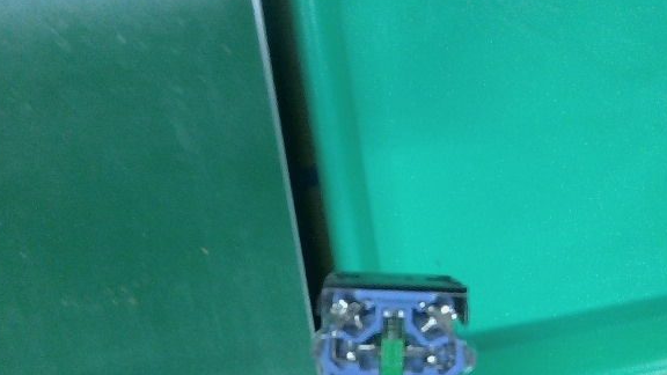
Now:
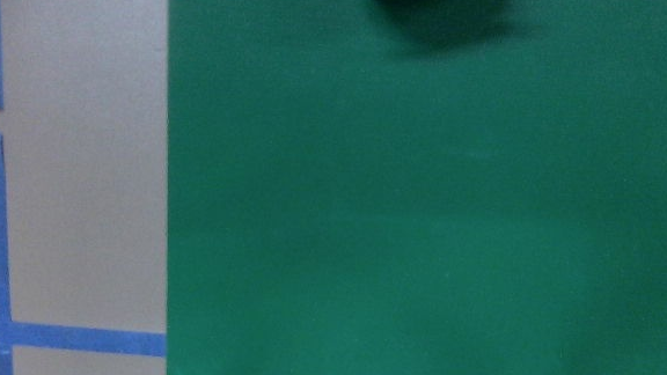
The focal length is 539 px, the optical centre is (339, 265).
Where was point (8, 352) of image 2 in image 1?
out of view
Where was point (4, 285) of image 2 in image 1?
out of view
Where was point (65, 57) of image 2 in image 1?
out of view
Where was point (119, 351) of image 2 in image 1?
out of view
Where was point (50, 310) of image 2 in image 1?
out of view
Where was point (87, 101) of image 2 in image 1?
out of view
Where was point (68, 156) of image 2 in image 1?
out of view
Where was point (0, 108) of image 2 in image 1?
out of view
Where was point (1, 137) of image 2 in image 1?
out of view
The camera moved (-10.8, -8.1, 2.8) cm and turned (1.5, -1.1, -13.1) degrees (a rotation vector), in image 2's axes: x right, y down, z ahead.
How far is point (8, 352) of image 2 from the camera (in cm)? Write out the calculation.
Match in image 1: out of view, so can't triangulate
Estimated depth ≈ 22.2 cm
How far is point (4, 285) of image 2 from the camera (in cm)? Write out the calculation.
Match in image 1: out of view, so can't triangulate
Estimated depth ≈ 21.7 cm
